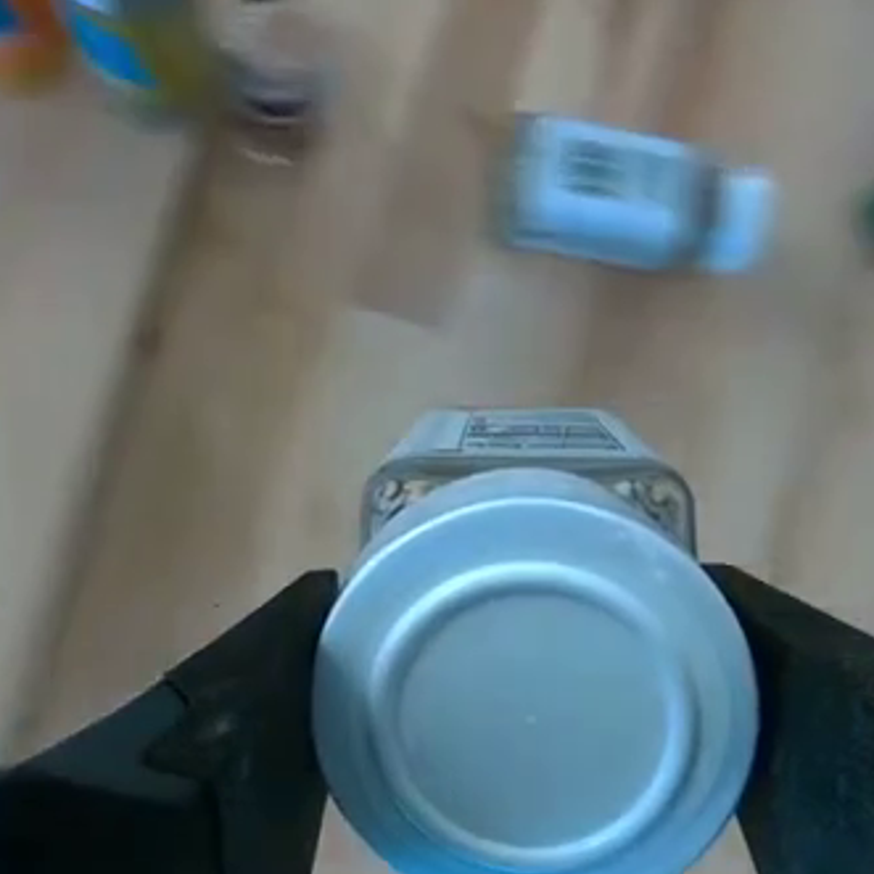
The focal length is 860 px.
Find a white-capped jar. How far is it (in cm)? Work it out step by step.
Pixel: (621, 199)
Edges: (505, 175), (770, 224)
Size in the image = sqrt((770 - 505)^2 + (224 - 175)^2) = 269 px
Actual size: about 11.1 cm
Depth = focal length * actual size / size in the image = 860 * 11.1 / 269 = 35.5 cm
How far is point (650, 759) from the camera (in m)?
0.081
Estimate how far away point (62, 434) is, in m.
0.294
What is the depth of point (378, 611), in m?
0.083
